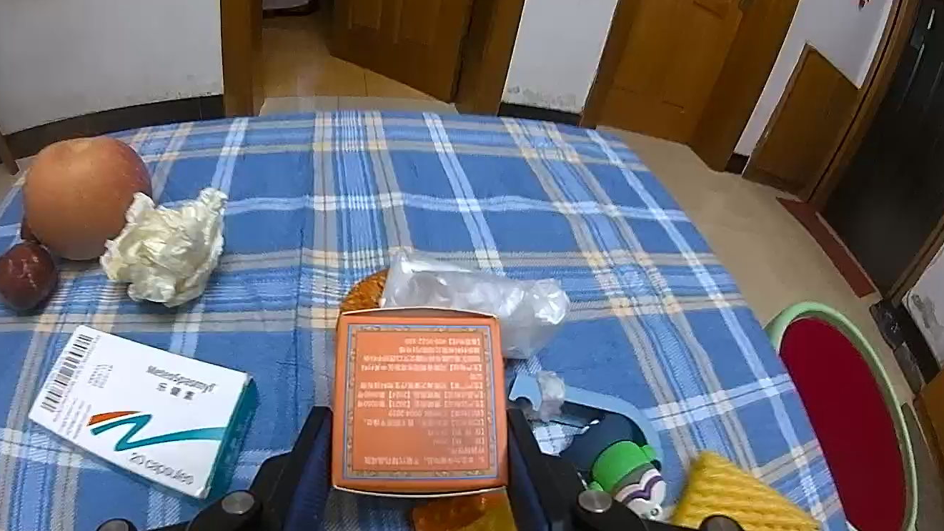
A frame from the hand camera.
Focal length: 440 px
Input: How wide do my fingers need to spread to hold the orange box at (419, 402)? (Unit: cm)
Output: 4cm
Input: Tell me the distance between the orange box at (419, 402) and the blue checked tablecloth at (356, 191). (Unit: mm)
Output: 178mm
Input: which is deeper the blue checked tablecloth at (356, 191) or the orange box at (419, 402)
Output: the blue checked tablecloth
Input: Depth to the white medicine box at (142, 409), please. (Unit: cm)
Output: 13cm
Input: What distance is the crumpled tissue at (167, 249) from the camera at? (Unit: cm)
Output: 15cm
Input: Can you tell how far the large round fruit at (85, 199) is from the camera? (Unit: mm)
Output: 162mm
